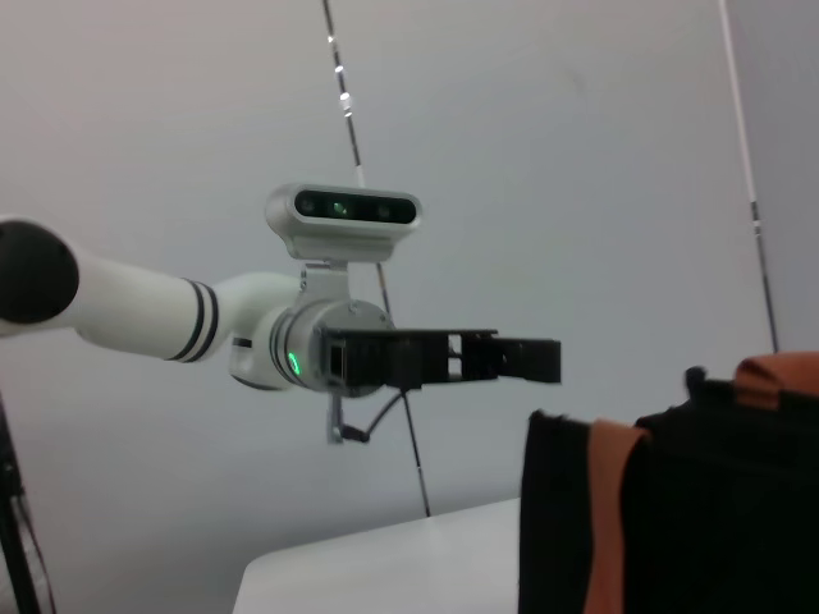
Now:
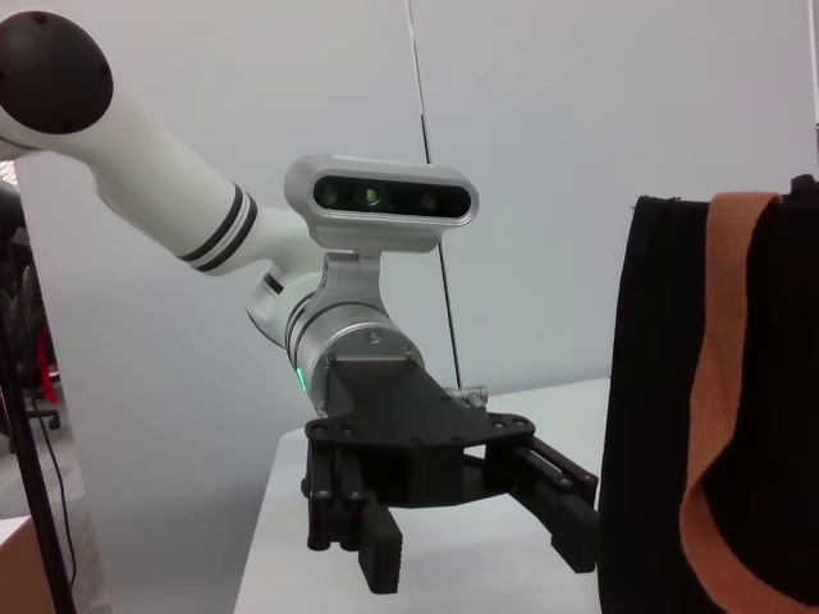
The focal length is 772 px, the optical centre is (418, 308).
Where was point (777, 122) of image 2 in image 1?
[718, 229]
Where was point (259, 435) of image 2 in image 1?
[226, 558]
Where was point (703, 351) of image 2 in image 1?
[590, 575]
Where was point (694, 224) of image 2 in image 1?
[579, 443]
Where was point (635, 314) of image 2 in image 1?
[533, 526]
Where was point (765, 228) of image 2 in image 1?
[634, 467]
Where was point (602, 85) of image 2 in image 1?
[546, 203]
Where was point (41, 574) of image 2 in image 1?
out of view
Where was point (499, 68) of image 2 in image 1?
[446, 193]
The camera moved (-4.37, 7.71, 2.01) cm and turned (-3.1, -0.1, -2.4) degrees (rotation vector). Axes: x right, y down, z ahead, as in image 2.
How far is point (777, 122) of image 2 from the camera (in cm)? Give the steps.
In image 1: (718, 229)
Lens distortion: small
With the camera's turn undone = (718, 229) rotated by (3.1, 0.1, 2.4) degrees = (725, 199)
Disparity in y = 199 − 122 = 77 px
Pixels from centre = 199 − 308 = -109 px
Depth = (focal length × move down − pixels from centre × move ahead) ÷ disparity = (772 × 7.71 − (-109) × 2.01) ÷ 77 = (5952.12 − (-219.09)) ÷ 77 = 6171.21 ÷ 77 = 80.1 cm
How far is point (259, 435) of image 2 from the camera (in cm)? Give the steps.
In image 1: (226, 558)
Lens distortion: small
With the camera's turn undone = (226, 558) rotated by (3.1, 0.1, 2.4) degrees = (221, 504)
Disparity in y = 504 − 435 = 69 px
Pixels from centre = 504 − 308 = 196 px
Depth = (focal length × move down − pixels from centre × move ahead) ÷ disparity = (772 × 7.71 − 196 × 2.01) ÷ 69 = (5952.12 − 393.96) ÷ 69 = 5558.16 ÷ 69 = 80.6 cm
